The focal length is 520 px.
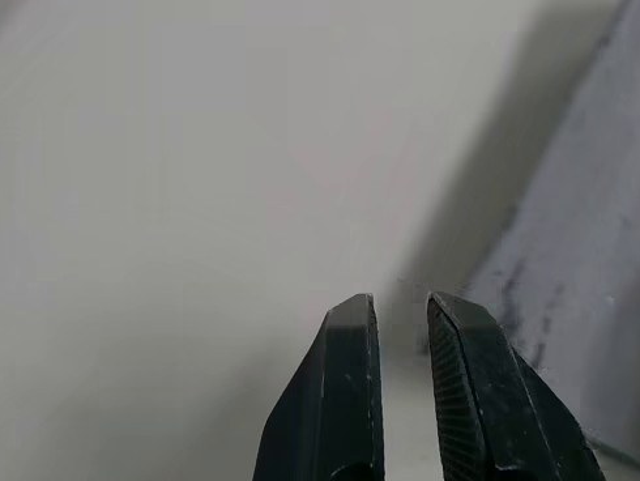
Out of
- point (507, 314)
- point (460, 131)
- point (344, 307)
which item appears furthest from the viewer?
point (460, 131)

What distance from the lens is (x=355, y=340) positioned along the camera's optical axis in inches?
3.01

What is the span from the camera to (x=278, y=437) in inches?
2.53

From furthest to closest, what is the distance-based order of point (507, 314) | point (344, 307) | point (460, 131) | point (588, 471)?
point (460, 131), point (507, 314), point (344, 307), point (588, 471)

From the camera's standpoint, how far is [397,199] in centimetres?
16.7

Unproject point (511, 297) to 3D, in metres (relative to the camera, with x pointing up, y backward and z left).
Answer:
(-0.015, -0.132, -0.050)

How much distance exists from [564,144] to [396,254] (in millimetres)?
58

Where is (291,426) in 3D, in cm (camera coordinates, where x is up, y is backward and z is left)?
(-2.4, -6.5, 0.4)

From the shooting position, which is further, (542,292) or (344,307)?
(542,292)

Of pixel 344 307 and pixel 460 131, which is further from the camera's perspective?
pixel 460 131

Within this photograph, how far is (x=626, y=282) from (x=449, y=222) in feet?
0.170

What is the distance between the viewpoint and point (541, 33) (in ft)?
0.572

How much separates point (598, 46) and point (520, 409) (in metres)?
0.148

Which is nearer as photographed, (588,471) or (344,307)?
(588,471)

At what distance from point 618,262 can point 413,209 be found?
0.201 ft

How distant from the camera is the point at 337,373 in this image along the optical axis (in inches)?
2.75

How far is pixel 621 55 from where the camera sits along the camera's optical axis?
15.4 centimetres

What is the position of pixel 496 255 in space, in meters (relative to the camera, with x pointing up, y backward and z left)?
(-0.004, -0.136, -0.047)

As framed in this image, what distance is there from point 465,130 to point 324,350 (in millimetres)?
117

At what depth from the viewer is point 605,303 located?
135 mm

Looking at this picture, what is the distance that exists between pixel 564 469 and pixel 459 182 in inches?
4.56

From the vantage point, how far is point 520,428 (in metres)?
0.061

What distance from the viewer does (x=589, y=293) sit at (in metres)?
0.136
